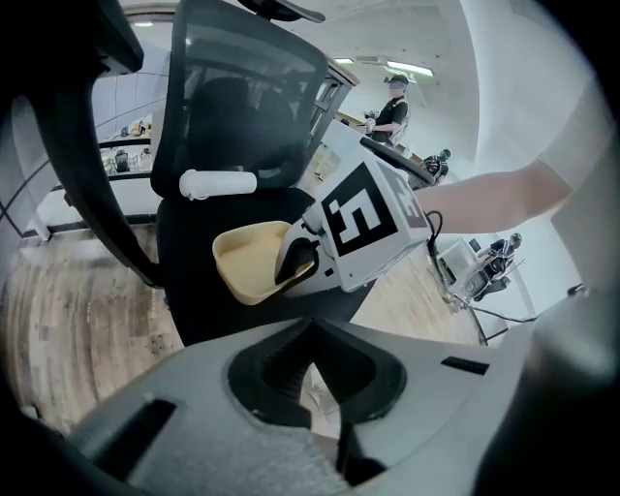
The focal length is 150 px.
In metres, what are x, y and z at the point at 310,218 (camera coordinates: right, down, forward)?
(0.001, -0.028, 0.145)

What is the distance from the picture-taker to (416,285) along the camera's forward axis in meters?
1.571

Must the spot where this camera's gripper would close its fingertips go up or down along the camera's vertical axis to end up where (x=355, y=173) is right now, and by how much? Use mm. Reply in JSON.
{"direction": "up", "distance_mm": 106}

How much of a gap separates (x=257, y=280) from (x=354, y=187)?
203mm

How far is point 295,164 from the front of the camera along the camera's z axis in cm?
51.4

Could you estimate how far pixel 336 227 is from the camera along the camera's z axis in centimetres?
11.8

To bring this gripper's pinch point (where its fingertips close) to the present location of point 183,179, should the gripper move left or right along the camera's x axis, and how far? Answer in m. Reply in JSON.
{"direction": "left", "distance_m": 0.295}

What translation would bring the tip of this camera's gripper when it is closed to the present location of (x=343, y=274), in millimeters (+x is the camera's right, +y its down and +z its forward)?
(19, -30, 5)

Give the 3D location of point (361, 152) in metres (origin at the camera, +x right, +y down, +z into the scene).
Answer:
(0.038, -0.069, 0.094)

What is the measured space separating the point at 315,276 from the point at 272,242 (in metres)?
0.153

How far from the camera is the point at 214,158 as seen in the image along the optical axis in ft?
1.019

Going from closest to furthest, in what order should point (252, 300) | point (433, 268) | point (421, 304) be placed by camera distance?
point (252, 300), point (421, 304), point (433, 268)

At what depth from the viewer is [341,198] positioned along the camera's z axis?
0.363 ft

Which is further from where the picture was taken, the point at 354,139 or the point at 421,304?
the point at 421,304

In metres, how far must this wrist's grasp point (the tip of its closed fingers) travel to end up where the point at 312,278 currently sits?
0.067

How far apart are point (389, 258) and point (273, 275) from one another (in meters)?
0.204

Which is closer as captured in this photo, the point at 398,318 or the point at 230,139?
the point at 230,139

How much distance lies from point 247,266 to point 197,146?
32.1cm

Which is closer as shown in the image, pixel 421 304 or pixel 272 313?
pixel 272 313

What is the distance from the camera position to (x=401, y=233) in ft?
0.258

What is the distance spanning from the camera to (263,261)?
260mm

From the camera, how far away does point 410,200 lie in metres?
0.100

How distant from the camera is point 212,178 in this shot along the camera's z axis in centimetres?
30.8

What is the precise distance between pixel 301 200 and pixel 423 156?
4551 mm

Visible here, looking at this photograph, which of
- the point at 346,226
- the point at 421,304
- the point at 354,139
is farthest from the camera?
the point at 421,304

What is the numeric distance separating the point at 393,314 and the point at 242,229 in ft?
4.435

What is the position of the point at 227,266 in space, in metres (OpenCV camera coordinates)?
(-0.135, 0.034, 0.220)
